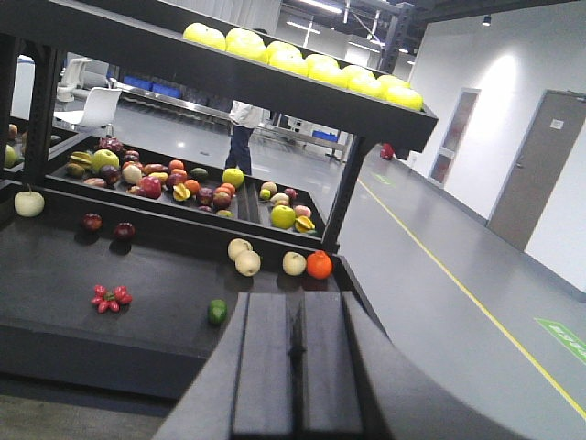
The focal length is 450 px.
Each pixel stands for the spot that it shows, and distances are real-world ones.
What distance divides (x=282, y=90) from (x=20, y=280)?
0.79 m

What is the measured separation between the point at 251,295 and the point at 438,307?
11.677 ft

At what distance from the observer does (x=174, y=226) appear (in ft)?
5.18

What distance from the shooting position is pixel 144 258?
1.39m

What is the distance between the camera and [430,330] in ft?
9.90

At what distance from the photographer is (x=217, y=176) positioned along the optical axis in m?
2.38

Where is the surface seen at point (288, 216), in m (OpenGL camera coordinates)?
(-0.010, -0.046, -1.931)

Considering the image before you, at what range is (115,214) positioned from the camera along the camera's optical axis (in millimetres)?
1541

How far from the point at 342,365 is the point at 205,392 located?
27mm

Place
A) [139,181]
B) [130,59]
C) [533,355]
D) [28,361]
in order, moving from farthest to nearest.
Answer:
1. [533,355]
2. [139,181]
3. [130,59]
4. [28,361]

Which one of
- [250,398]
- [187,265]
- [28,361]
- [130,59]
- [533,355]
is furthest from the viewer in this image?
[533,355]

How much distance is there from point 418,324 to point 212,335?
7.355 feet

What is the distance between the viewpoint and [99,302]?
108.5 cm

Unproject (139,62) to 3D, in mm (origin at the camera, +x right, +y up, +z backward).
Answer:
(-347, 329, -1042)

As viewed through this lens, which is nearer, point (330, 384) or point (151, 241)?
point (330, 384)

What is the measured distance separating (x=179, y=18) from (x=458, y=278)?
351.9cm

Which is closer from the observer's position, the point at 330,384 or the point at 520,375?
the point at 330,384

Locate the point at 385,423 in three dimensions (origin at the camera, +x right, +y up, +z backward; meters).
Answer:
(0.014, -0.032, -0.067)

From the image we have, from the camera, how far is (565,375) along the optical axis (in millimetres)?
2955

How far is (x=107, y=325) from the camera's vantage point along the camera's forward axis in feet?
3.42

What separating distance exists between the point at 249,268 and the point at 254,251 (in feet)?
0.64

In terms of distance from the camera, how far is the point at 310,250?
65.52 inches
